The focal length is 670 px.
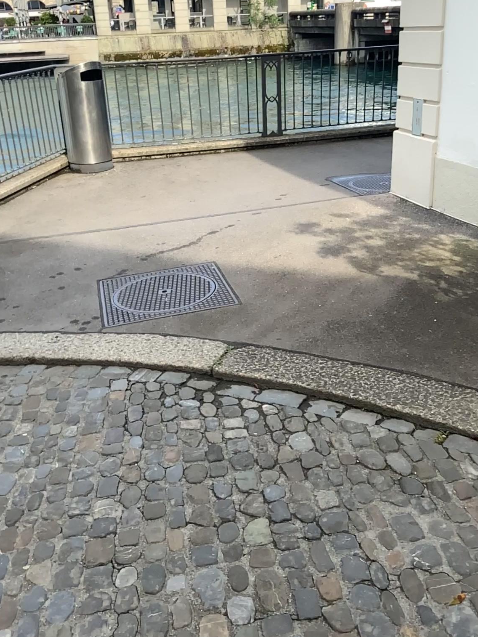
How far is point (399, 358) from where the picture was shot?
329 cm

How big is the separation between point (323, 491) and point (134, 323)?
1.84m

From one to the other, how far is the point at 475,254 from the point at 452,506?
257 cm

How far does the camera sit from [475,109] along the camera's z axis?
476cm

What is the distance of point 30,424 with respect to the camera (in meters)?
3.08

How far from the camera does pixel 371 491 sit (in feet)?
8.03

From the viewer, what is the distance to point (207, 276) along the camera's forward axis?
4.50 metres

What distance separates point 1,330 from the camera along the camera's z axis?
4007 mm

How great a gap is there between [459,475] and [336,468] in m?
0.45

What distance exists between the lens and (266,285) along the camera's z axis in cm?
426

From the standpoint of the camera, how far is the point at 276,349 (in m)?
3.50

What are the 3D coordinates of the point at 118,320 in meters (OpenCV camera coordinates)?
(-0.71, 0.01, 4.00)

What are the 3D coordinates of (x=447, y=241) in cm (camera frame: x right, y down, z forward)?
(149, -55, 478)

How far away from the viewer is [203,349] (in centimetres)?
359

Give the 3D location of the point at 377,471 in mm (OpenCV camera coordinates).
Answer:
(518, 572, 2551)

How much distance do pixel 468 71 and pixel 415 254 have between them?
1.47 metres
